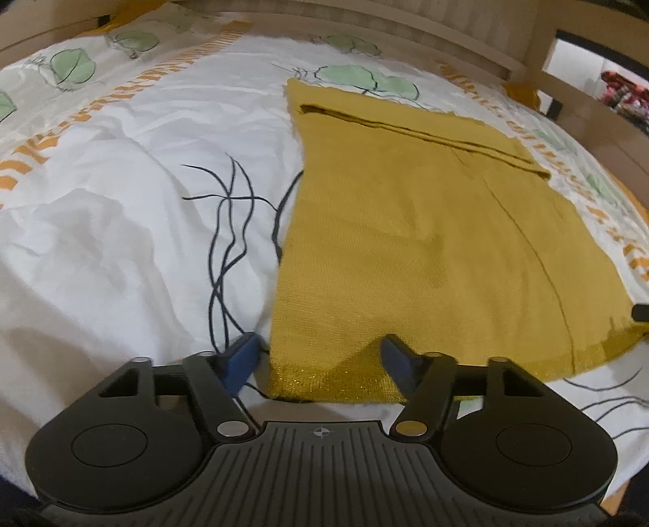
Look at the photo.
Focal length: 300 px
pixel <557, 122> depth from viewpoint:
89 cm.
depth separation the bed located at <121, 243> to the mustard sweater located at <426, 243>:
6 cm.
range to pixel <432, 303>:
16 cm.
